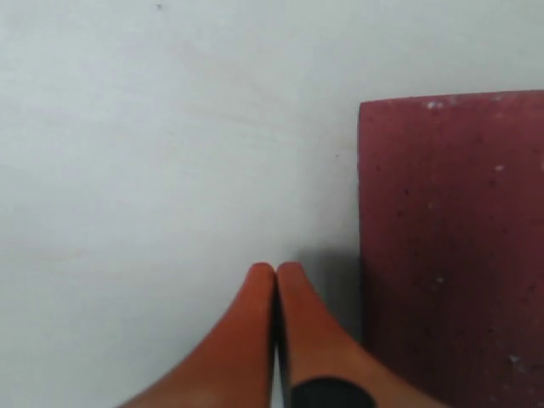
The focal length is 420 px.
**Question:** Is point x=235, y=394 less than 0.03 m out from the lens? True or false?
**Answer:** False

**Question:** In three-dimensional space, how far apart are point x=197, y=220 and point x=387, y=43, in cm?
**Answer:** 8.6 cm

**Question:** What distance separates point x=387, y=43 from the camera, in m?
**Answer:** 0.139 m

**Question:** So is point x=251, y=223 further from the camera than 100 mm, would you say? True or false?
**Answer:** True

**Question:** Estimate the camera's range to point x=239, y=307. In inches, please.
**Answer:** 3.6 in

